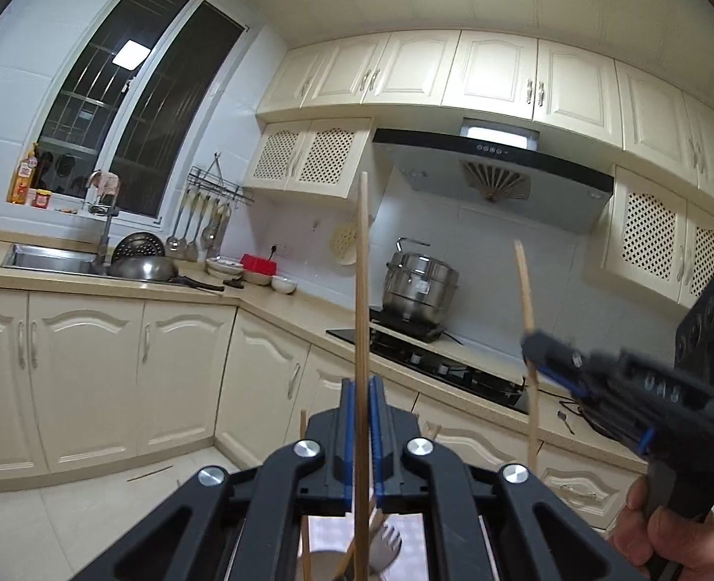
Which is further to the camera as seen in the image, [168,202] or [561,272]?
[168,202]

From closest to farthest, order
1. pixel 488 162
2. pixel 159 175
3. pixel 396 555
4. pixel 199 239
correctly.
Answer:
pixel 396 555 < pixel 488 162 < pixel 159 175 < pixel 199 239

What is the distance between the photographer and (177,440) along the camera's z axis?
1.071m

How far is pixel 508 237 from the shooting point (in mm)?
1303

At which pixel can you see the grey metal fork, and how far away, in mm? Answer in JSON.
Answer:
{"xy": [389, 541], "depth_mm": 167}

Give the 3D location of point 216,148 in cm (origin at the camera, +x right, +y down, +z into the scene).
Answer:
(-77.4, -79.7, 145.4)

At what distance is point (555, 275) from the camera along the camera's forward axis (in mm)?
1183

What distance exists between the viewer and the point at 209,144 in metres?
1.412

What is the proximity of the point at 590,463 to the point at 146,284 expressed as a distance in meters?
1.514

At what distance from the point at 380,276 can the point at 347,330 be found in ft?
1.544

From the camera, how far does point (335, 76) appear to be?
4.306ft

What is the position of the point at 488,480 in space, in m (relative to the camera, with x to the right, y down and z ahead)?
(0.035, 0.050, 0.065)

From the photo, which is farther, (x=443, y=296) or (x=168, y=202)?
(x=168, y=202)

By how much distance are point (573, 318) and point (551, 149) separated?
73.4 cm

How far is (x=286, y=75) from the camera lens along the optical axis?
1495 millimetres

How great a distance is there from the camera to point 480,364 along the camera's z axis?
0.930m

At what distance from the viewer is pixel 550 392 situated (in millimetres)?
1109

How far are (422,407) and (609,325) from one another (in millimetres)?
976
